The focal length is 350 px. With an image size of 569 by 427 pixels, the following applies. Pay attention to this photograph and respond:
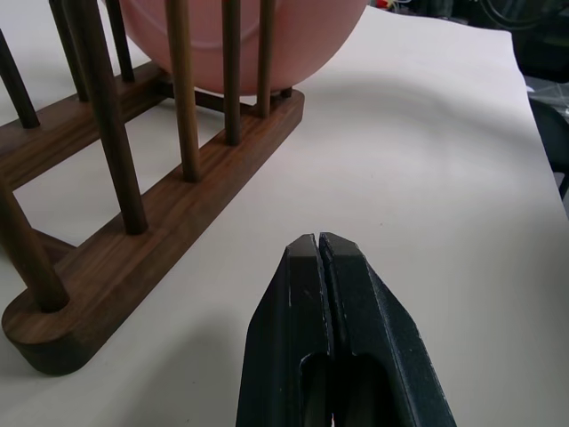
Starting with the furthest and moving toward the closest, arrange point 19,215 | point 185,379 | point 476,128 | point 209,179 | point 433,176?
point 476,128 > point 433,176 > point 209,179 > point 185,379 > point 19,215

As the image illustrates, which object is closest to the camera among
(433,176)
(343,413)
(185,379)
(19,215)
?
(343,413)

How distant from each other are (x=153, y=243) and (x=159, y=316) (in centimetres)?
2.7

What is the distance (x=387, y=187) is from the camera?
0.201 meters

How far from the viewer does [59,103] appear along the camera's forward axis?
0.662 ft

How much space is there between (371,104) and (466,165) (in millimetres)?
92

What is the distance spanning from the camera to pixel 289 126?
23.2 cm

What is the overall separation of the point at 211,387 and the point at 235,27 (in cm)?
14.1

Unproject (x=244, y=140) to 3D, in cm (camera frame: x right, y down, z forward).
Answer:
(-2.2, -4.1, 19.1)

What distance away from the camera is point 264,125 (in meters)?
0.207

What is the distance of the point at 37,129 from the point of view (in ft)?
0.598

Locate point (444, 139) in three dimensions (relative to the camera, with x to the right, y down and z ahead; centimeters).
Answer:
(11.6, -5.5, 25.3)

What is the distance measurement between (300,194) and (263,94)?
0.063m

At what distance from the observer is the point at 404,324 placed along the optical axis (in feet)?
0.216

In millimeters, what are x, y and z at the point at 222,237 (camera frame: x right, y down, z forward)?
(-28, 10, 160)

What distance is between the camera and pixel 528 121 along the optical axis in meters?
0.294

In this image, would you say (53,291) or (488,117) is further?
(488,117)

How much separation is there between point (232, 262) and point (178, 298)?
0.088ft

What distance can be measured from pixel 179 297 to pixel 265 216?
5.8cm

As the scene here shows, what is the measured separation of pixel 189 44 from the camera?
124mm

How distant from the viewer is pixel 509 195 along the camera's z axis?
0.209m

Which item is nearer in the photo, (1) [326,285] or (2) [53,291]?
(1) [326,285]

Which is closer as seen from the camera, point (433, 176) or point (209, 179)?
point (209, 179)
